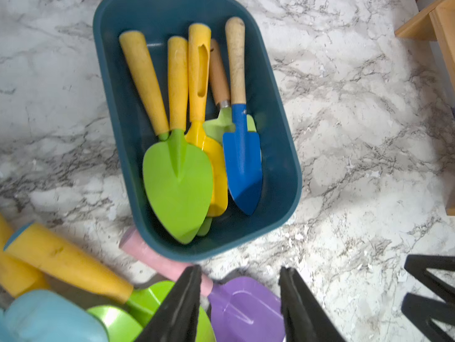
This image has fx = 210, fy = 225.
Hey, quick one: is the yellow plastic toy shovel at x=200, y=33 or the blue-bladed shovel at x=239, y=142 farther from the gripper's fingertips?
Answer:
the yellow plastic toy shovel
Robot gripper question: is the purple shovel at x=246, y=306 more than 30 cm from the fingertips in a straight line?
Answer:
no
